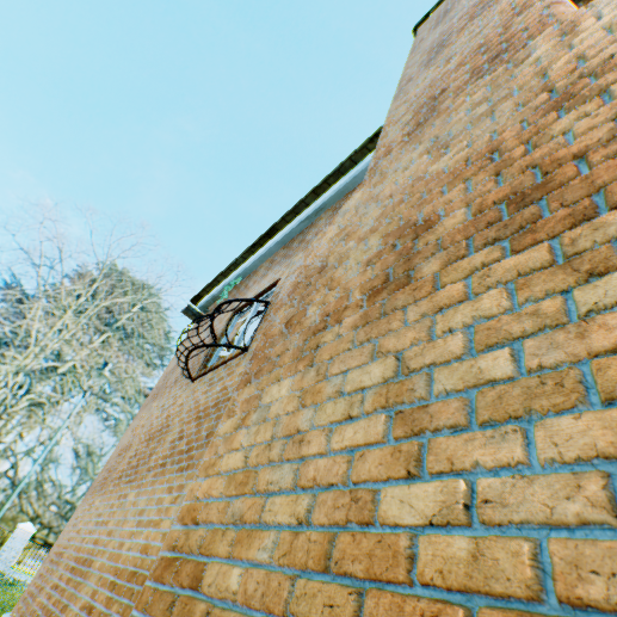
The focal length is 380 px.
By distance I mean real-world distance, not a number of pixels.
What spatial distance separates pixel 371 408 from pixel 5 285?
7614cm

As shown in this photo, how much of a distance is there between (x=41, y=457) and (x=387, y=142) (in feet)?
260

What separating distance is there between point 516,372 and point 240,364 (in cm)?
502

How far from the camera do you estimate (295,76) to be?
6606 centimetres

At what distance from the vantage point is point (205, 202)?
73.0m

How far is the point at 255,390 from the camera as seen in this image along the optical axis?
2.57 m

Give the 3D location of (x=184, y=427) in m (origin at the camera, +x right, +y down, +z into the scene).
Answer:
(-2.01, 1.92, 6.08)

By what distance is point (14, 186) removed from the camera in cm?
5671

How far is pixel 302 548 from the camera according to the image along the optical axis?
4.26 feet

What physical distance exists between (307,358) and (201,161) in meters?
75.5

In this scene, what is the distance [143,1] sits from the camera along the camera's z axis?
53.5m

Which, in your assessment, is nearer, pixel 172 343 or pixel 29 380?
pixel 29 380

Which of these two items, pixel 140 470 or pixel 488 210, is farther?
pixel 140 470

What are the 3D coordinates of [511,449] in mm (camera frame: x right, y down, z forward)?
(511, 355, 995)

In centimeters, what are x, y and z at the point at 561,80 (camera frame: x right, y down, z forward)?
(133, -120, 207)

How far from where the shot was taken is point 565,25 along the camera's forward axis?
245 cm

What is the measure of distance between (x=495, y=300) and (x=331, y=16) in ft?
248

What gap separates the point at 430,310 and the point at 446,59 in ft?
13.1

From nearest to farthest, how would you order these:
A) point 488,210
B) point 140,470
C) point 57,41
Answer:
point 488,210
point 140,470
point 57,41

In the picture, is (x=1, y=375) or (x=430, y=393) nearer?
(x=430, y=393)

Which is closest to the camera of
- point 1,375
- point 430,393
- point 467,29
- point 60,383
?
point 430,393

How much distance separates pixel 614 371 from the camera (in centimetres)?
92

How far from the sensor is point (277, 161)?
7342 cm
